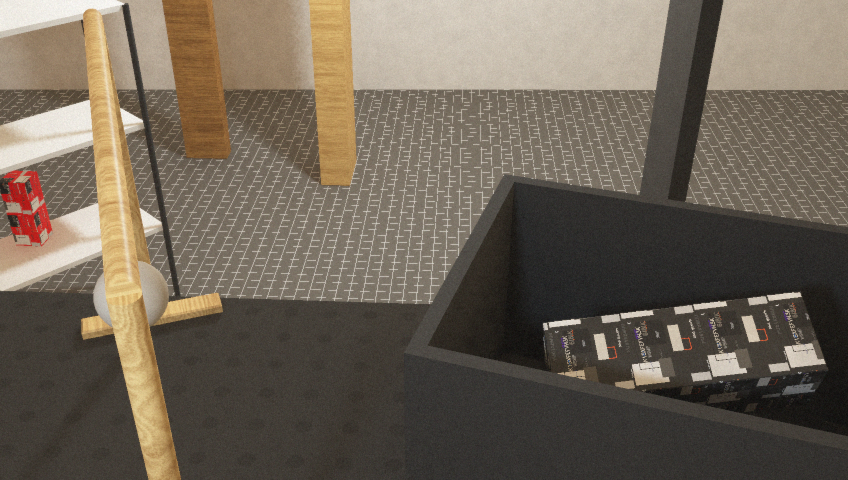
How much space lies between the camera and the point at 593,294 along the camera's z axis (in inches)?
34.66

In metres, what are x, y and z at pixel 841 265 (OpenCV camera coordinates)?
(0.383, 0.023, 0.778)

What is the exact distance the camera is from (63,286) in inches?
105.83

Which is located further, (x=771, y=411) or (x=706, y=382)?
(x=771, y=411)

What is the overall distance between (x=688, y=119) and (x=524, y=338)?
1.046 meters

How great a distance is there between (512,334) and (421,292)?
173.2 cm

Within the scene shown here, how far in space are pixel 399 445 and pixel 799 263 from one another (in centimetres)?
41.9

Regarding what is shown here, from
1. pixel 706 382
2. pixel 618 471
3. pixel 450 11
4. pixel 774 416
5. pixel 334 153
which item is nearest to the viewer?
pixel 618 471

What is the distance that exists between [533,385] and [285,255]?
2320mm

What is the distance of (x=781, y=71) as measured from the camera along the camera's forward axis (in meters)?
4.090

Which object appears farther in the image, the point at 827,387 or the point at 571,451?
the point at 827,387

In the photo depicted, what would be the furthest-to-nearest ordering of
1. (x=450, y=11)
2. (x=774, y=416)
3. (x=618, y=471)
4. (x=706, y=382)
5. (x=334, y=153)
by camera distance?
(x=450, y=11)
(x=334, y=153)
(x=774, y=416)
(x=706, y=382)
(x=618, y=471)

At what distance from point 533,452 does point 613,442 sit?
0.062 metres

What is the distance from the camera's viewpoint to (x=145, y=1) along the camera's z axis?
3.887 meters

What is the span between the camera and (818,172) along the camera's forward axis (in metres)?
3.386

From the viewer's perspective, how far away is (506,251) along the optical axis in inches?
34.23

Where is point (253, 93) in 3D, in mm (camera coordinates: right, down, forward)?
(-818, -703, 4072)

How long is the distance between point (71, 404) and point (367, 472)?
0.329 meters

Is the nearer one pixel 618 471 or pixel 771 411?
pixel 618 471

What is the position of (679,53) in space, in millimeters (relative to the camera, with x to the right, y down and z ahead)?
(555, -405, 1842)

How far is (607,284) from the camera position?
86.9 cm

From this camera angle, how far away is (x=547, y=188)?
836 millimetres

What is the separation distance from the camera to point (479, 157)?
11.448 feet
